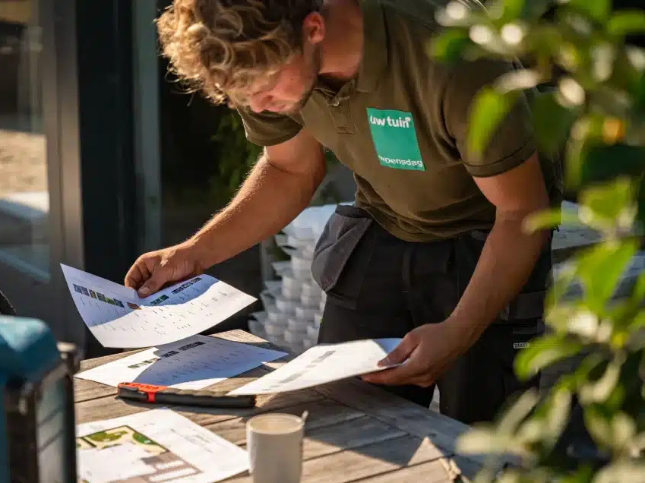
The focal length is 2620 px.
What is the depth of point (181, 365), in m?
3.337
